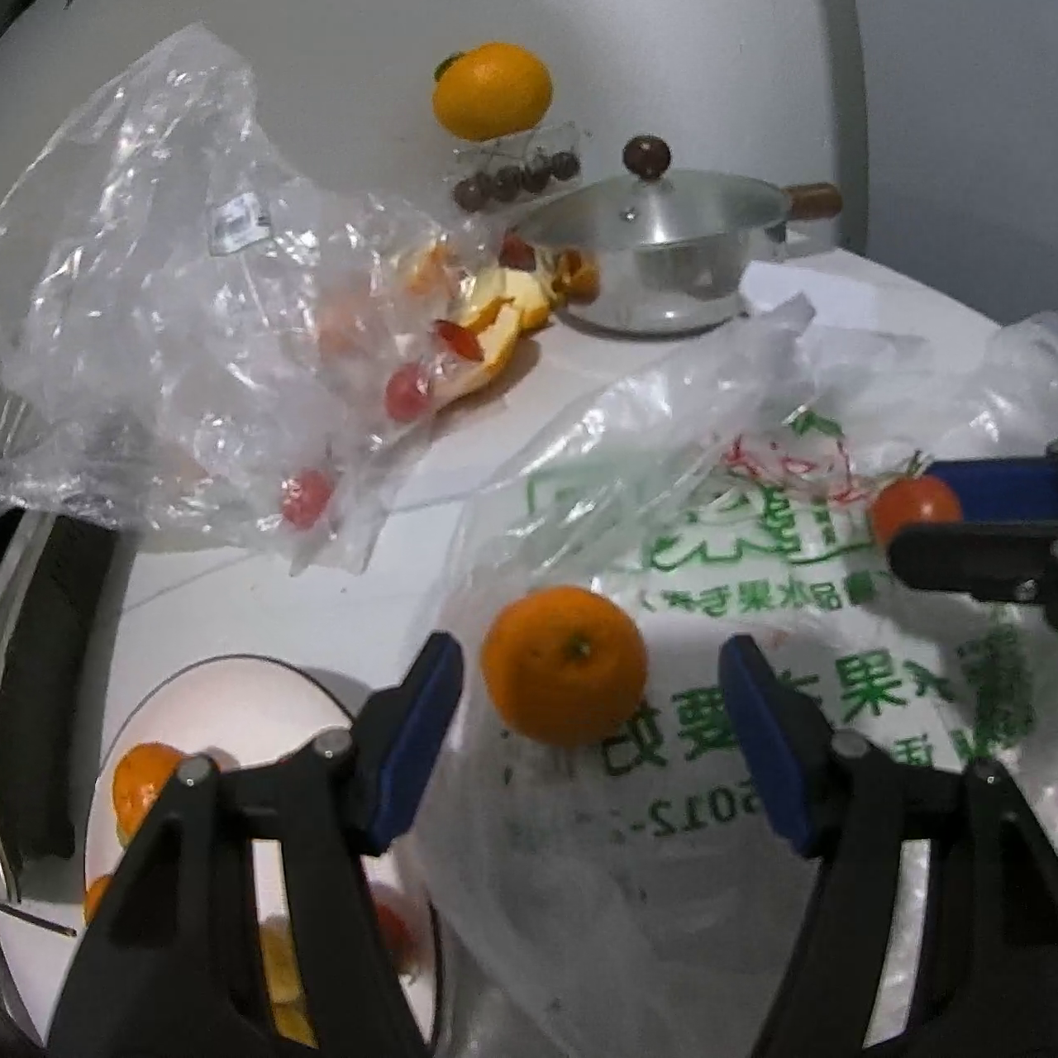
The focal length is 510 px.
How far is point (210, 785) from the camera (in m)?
0.057
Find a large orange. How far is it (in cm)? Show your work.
Location: (560, 653)
Edge pixels: (481, 667), (646, 667)
Size in the image = 646 - 481 = 165 px
Actual size ~ 4.1 cm
Distance from the camera = focal length * actual size / size in the image = 510 * 4.1 / 165 = 12.7 cm
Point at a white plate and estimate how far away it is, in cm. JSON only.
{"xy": [240, 708], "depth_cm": 14.0}
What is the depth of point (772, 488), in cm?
18.1
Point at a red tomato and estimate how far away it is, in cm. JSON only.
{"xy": [923, 500], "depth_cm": 10.9}
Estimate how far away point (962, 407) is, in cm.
17.3
